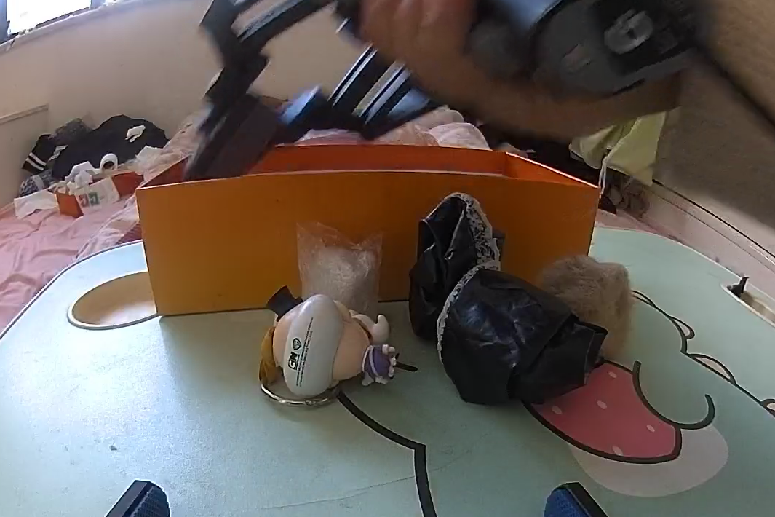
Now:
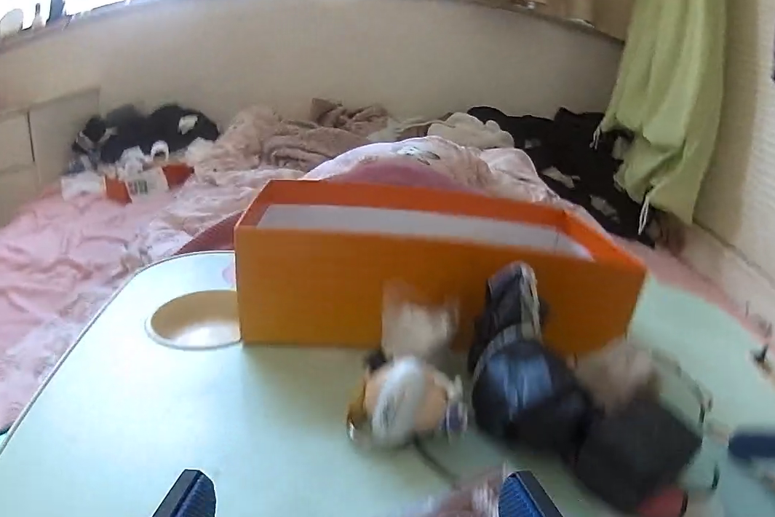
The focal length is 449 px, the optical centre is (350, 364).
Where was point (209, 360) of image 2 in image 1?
[124, 336]
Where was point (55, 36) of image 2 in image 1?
[1, 56]
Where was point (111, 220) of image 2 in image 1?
[64, 233]
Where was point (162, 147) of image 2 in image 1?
[111, 158]
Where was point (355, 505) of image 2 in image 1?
[268, 469]
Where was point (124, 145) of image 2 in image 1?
[73, 161]
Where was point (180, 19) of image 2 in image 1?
[122, 29]
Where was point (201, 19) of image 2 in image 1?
[143, 27]
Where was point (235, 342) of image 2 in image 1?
[152, 316]
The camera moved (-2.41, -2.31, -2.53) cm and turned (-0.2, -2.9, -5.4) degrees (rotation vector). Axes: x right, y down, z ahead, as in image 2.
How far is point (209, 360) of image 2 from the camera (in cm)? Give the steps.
Match in image 1: (124, 336)
Lens distortion: too large to triangulate
Estimated depth ~ 23.5 cm
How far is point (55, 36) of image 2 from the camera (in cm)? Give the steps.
Match in image 1: (1, 56)
Lens distortion: too large to triangulate
Estimated depth ~ 99.1 cm
